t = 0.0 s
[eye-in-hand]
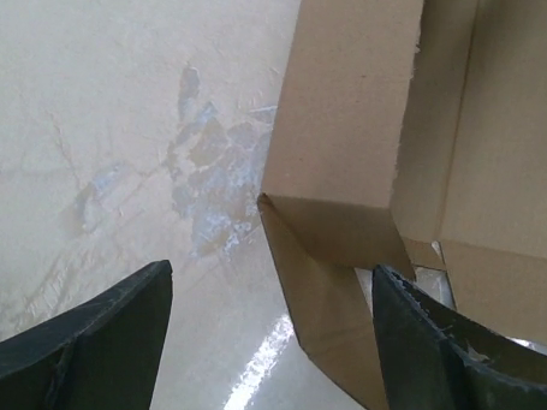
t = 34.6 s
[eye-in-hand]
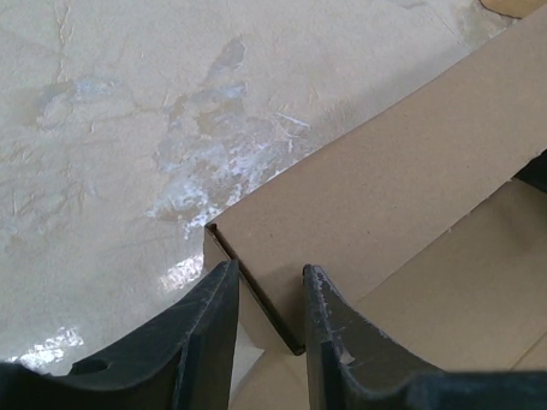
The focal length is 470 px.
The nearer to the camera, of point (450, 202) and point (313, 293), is point (313, 293).
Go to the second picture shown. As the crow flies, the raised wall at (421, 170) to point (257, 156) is 11.3 centimeters.
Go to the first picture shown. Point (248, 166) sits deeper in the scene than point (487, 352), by 19.3 centimeters.
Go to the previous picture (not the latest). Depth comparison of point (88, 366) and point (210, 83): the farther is point (210, 83).
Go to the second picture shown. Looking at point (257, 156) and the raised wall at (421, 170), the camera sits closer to the raised wall at (421, 170).
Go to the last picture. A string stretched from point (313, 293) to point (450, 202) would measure 7.1 centimeters.
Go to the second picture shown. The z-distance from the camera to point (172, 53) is 26.6 centimeters.
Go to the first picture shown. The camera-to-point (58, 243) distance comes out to 29.8 centimeters.
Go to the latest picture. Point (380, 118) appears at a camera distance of 16.8 centimeters.
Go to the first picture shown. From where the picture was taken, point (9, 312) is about 30.1 centimeters away.
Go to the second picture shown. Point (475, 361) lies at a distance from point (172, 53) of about 23.6 centimeters.
